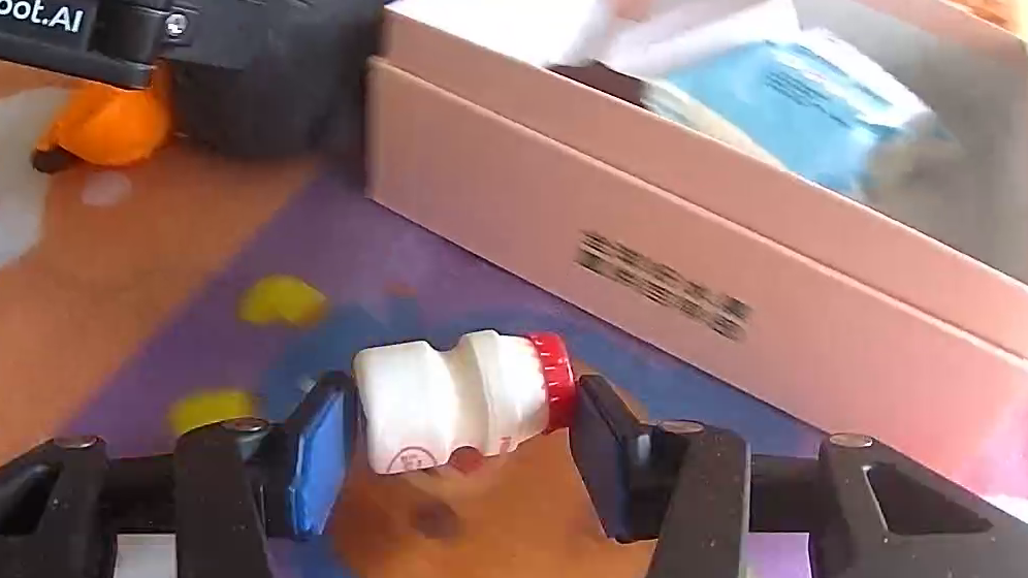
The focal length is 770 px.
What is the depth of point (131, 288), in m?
0.21
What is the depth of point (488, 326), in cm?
21.3
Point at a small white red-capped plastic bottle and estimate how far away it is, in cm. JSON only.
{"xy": [461, 406], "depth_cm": 12.3}
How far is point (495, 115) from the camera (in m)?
0.20
